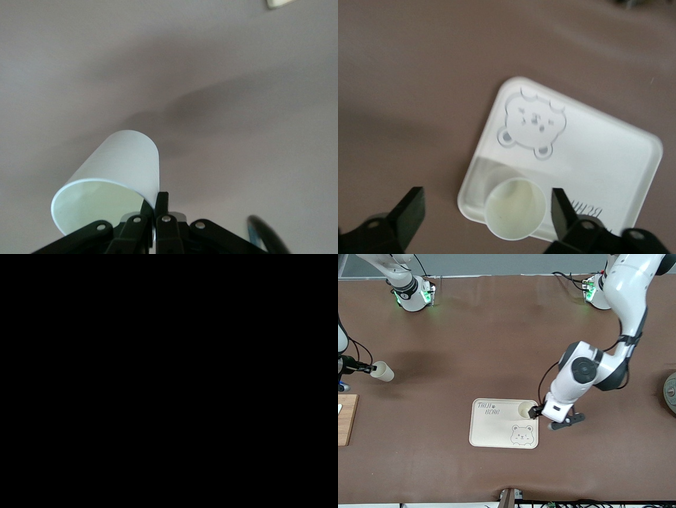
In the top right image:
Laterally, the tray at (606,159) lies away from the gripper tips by 183 millimetres to the right.
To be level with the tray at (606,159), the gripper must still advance 214 millimetres.
